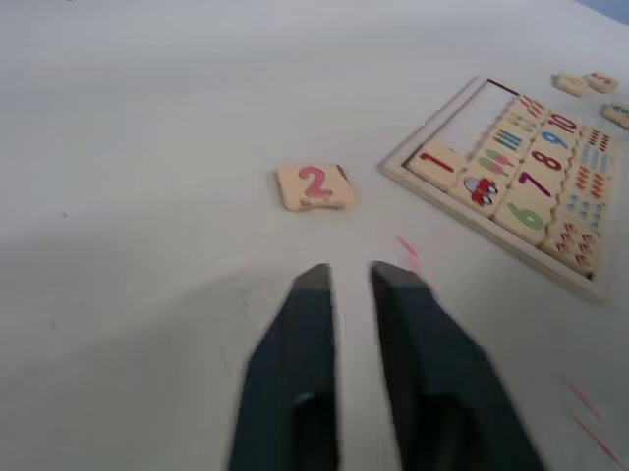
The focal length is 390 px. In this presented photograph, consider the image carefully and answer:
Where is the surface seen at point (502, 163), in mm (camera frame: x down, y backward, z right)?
(-45, -241, 118)

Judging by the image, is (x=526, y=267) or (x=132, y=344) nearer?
(x=132, y=344)

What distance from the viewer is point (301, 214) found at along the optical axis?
178mm

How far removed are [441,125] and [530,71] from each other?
0.18m

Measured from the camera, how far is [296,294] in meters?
0.08

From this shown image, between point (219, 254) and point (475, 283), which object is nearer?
point (219, 254)

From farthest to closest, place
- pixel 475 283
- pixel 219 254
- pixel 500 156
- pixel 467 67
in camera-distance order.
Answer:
1. pixel 467 67
2. pixel 500 156
3. pixel 475 283
4. pixel 219 254

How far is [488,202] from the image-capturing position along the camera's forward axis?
0.21 m

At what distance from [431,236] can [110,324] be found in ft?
0.47

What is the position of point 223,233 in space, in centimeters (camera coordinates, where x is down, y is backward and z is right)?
(-0.1, -16.0, -3.7)

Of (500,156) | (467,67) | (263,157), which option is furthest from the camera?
(467,67)

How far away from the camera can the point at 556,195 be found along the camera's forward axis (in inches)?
9.14

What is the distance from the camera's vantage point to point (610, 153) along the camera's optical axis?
29.0 centimetres

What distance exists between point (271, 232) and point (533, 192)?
0.16 meters

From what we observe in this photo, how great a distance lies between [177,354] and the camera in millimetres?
124

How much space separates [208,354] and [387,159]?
0.481 ft

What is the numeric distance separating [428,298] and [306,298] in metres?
0.02

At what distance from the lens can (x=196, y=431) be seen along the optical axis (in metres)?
0.11

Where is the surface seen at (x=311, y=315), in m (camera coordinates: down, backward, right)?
(0.015, -0.073, -0.001)

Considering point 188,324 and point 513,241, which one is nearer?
point 188,324

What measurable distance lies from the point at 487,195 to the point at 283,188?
0.380 feet

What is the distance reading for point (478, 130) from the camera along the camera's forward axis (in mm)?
265

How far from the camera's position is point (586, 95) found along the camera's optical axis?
14.15 inches
